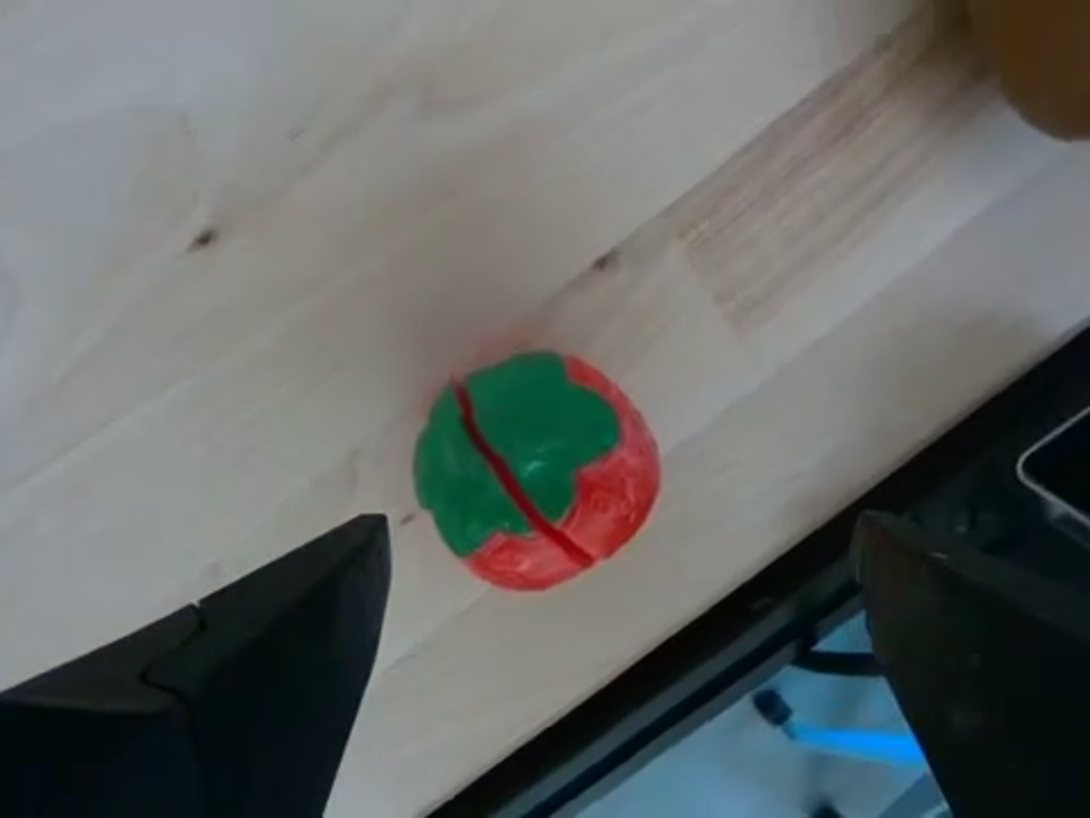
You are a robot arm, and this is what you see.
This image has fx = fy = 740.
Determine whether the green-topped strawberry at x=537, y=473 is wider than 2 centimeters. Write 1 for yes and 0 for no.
1

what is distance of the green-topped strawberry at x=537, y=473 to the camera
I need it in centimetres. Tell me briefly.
It's about 11.7 centimeters away.

